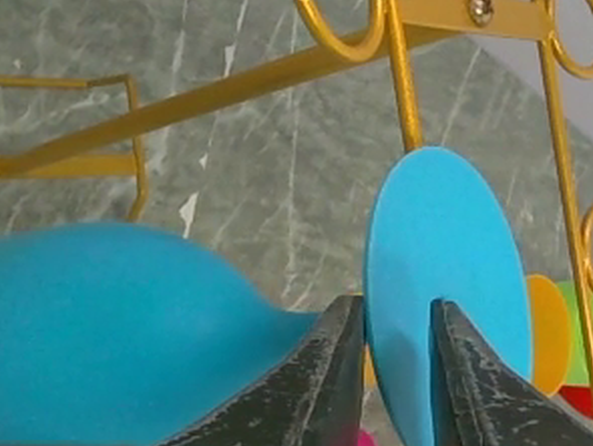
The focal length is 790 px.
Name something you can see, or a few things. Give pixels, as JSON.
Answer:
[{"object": "wine glass rack", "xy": [447, 1]}]

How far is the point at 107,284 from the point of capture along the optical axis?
0.710 ft

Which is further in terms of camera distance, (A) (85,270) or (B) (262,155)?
(B) (262,155)

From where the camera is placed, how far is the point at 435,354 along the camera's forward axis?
123 mm

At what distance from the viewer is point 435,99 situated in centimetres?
73.0

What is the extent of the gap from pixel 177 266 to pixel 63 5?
329 mm

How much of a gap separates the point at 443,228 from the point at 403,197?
1.6 centimetres

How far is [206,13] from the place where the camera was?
566 millimetres

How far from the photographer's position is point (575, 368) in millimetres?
543

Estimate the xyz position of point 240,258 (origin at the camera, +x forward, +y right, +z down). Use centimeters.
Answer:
(56.1, -3.8, 2.5)

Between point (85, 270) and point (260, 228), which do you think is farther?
point (260, 228)

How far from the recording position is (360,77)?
0.67 meters

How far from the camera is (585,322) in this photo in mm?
239

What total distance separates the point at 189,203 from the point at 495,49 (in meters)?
0.41

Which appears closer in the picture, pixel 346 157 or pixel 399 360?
pixel 399 360

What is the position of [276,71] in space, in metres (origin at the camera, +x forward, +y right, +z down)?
(0.235, -0.005, -0.045)

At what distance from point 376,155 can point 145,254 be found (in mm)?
463

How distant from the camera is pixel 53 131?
484mm
